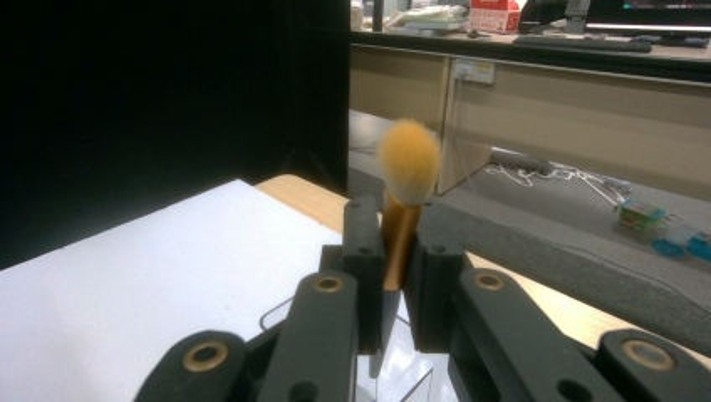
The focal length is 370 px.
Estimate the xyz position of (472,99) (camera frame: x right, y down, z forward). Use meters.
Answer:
(0.533, -0.461, 1.658)

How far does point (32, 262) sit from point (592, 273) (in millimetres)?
1730

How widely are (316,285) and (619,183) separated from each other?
2.625 meters

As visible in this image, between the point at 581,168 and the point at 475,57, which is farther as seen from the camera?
the point at 581,168

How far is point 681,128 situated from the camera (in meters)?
1.232

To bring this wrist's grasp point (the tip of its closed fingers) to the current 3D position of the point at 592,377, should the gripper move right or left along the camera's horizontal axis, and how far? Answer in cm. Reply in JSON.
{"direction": "right", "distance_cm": 2.2}

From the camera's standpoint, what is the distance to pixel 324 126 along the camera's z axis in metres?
1.466

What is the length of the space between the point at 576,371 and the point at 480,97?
1.736 metres

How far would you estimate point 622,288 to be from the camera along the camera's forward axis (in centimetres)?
141.0

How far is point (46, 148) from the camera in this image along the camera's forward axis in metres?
0.741

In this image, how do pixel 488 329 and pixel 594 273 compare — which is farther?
pixel 594 273

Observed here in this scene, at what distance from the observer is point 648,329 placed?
1.253 metres

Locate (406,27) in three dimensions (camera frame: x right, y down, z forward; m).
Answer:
(0.237, -0.797, 1.670)

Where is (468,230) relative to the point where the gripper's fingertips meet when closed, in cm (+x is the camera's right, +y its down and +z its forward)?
(53.4, 13.5, 162.9)

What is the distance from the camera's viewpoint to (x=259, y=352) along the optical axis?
0.062m

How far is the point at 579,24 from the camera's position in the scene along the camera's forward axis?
5.634 ft

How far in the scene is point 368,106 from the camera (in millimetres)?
2018

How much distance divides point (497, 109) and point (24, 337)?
166.7 cm

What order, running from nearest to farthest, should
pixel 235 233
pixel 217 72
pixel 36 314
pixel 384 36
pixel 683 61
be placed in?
pixel 36 314 → pixel 235 233 → pixel 683 61 → pixel 217 72 → pixel 384 36

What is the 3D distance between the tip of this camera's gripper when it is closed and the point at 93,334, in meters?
0.345

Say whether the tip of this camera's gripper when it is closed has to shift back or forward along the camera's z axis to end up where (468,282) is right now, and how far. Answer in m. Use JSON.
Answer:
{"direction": "back", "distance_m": 0.042}

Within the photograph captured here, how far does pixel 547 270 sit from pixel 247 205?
1.388 m

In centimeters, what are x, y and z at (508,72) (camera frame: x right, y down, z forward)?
(63.7, -53.0, 150.2)

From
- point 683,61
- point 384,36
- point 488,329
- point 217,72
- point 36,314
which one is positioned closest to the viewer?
point 488,329

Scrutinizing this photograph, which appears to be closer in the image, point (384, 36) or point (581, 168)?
point (384, 36)

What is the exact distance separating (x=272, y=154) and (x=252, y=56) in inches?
13.10

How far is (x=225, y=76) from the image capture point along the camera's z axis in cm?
103.6
